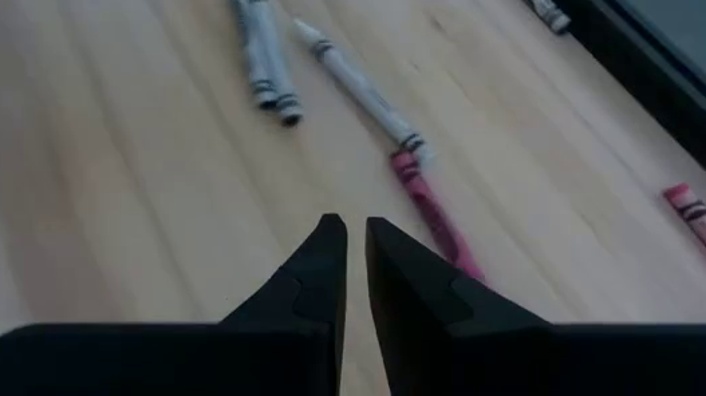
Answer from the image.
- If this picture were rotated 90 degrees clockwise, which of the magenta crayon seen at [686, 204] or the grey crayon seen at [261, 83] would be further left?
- the magenta crayon
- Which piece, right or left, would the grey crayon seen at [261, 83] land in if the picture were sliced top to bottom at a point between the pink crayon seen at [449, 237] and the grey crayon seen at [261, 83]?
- left
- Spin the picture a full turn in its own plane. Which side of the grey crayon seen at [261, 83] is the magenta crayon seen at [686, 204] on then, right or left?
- right
